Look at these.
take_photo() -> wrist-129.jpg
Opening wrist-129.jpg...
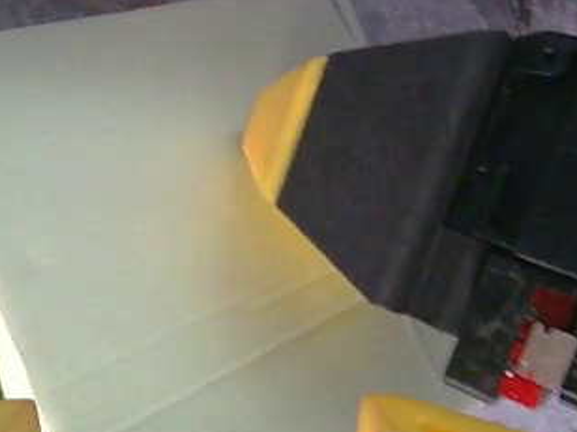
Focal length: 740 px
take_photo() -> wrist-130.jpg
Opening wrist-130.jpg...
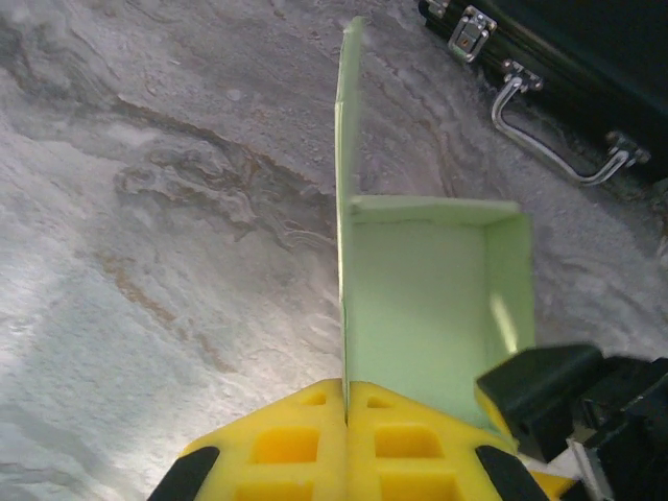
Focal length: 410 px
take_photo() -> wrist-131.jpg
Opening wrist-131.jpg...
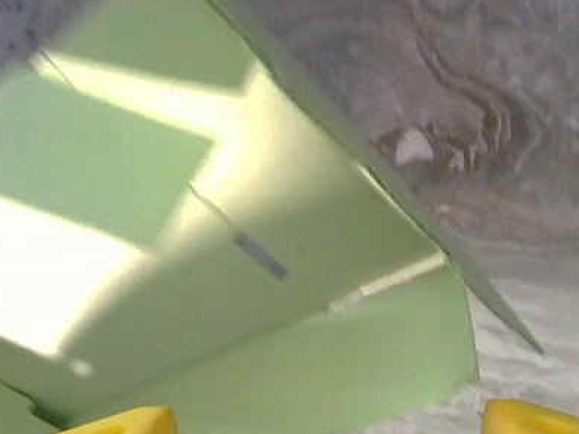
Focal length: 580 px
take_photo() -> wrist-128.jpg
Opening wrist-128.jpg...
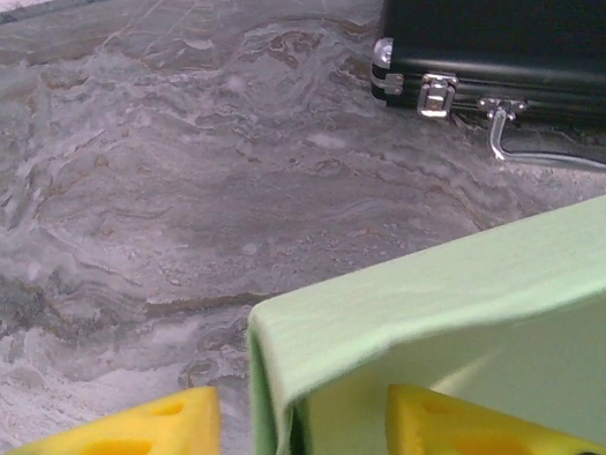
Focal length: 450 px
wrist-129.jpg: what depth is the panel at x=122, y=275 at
around 17 cm
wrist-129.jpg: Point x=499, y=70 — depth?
around 15 cm
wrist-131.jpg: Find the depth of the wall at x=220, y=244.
around 15 cm
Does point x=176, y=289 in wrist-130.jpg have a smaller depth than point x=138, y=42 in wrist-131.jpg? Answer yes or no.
no
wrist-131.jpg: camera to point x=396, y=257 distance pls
around 15 cm
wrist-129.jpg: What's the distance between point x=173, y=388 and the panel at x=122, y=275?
around 3 cm
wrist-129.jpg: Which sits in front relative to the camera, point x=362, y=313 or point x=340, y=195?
point x=340, y=195
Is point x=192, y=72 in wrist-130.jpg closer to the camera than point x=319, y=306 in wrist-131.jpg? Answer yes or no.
no
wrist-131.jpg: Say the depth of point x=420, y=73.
around 29 cm
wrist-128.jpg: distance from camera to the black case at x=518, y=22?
around 34 cm
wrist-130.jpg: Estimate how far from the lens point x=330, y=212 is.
around 30 cm
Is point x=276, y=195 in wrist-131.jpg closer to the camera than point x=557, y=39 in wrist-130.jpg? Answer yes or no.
yes
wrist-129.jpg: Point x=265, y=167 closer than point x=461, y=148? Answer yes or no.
no
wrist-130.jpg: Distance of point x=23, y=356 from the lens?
around 26 cm
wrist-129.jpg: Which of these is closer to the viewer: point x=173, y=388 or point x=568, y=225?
point x=568, y=225
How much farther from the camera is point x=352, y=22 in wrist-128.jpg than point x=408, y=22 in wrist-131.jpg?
15 cm
